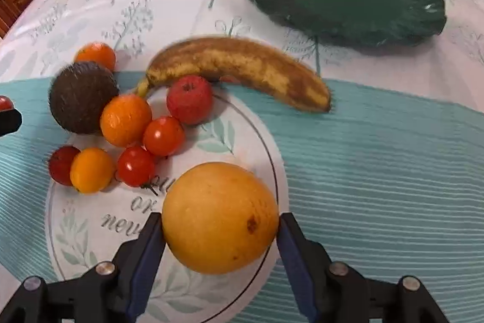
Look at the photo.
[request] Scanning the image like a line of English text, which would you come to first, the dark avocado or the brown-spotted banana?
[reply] the dark avocado
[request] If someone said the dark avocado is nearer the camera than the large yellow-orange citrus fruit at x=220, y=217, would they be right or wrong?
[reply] wrong
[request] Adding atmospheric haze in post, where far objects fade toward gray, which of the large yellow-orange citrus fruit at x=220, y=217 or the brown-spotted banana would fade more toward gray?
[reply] the brown-spotted banana
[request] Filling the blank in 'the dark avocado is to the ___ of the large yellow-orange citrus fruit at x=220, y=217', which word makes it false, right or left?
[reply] right
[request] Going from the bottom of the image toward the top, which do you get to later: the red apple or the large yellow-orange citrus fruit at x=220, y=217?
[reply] the red apple
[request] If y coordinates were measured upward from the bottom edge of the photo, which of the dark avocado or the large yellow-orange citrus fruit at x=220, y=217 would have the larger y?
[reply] the dark avocado
